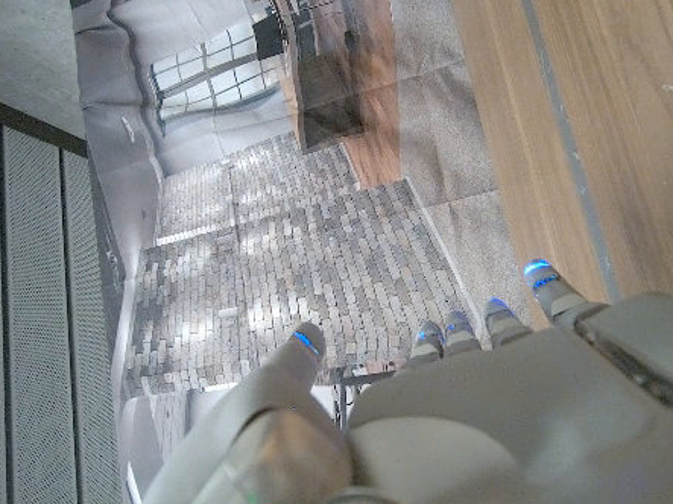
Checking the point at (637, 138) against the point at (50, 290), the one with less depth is the point at (637, 138).
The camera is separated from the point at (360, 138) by 0.609 m.
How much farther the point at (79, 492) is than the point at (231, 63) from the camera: 0.585 m.
